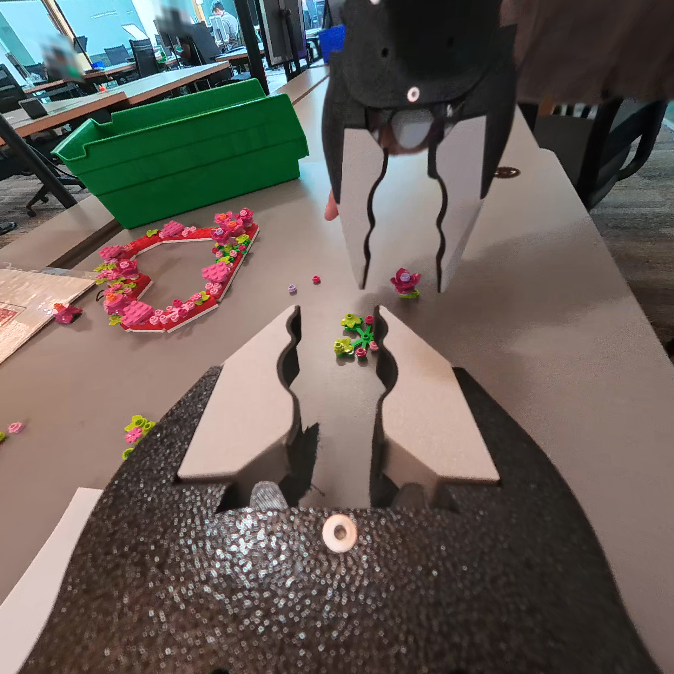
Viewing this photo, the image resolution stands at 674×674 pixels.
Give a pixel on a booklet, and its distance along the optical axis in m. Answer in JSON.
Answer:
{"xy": [29, 302], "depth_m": 0.306}

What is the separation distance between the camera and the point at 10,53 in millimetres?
4243

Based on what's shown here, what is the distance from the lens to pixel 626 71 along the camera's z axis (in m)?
0.195

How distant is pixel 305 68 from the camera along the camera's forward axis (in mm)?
1418

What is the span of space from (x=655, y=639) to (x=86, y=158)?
566 mm

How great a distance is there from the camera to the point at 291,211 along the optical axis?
1.220ft

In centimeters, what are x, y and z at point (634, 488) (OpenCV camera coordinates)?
(14.2, 7.2, 13.4)

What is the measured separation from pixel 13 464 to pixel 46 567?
0.086 meters

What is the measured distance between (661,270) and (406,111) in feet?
5.687

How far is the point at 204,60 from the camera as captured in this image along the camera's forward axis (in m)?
3.483

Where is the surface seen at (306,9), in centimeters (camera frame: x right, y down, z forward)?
(-31.9, -347.9, 300.2)

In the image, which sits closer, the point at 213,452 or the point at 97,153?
the point at 213,452

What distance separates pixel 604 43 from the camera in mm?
182

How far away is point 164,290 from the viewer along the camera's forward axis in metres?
0.294

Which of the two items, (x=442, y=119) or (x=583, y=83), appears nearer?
(x=442, y=119)

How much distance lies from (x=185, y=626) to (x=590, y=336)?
0.247 meters

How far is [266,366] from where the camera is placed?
0.093 meters

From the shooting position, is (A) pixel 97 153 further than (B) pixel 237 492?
Yes

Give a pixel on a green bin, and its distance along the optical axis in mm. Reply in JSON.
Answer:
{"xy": [189, 153], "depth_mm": 363}
